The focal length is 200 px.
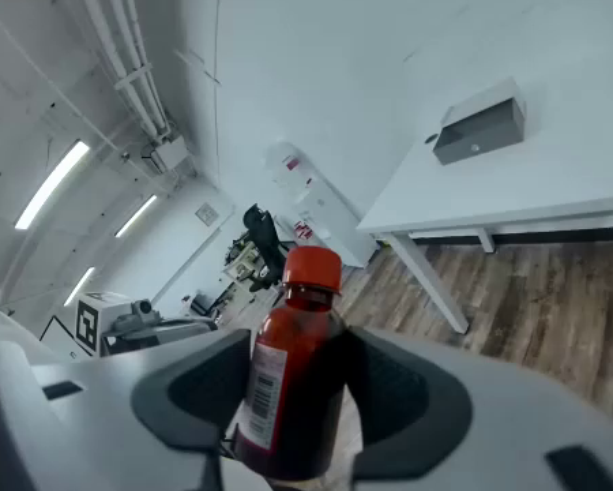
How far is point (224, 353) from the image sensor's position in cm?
7.2

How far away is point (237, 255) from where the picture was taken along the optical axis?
265.0 cm

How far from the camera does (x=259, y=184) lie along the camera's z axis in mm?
2477

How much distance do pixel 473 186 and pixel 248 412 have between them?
1.669 ft

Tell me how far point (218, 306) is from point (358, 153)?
157.97 inches

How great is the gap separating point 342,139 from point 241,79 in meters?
0.845

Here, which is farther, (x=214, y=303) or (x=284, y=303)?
(x=214, y=303)

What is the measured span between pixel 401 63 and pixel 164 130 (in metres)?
2.490

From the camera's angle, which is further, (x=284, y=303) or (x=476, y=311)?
(x=476, y=311)

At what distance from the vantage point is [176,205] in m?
3.825

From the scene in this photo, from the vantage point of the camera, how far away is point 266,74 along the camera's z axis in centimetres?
100.5

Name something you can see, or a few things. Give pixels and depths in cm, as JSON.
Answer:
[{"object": "bottle", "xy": [290, 375], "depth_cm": 8.0}]

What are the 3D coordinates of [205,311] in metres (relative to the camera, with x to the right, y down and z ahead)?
(-2.134, 1.426, 4.027)

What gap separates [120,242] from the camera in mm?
3372

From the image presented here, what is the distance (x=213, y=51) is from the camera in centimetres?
99.8

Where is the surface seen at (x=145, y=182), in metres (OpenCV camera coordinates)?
(-2.892, -1.097, 3.003)

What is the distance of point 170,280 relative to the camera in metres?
3.843
